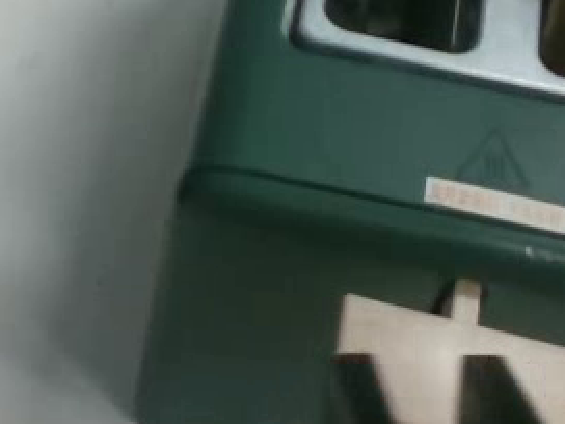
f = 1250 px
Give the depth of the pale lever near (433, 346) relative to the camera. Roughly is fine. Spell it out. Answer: Twenty-six centimetres.
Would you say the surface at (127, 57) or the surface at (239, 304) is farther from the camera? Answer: The surface at (127, 57).
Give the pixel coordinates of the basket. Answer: Not found.
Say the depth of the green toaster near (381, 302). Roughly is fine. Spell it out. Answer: Twenty-eight centimetres.
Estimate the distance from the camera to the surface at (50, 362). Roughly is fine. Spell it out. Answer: Forty centimetres.
